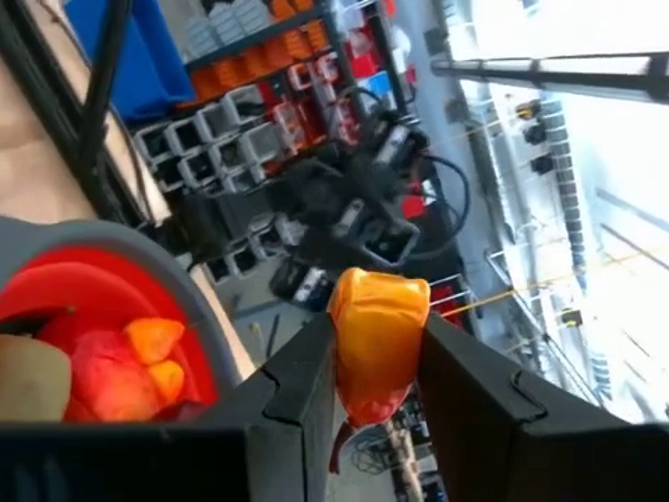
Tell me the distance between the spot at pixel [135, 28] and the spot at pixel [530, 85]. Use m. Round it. 2.5 m
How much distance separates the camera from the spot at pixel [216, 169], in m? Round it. 2.2 m
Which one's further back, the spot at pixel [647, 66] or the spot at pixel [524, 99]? the spot at pixel [524, 99]
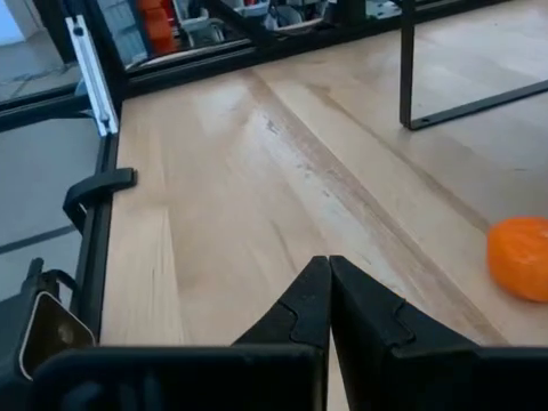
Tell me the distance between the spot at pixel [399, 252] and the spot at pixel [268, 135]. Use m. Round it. 0.2 m
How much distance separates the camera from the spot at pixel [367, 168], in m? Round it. 0.3 m
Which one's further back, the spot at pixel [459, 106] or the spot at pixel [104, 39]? the spot at pixel [104, 39]
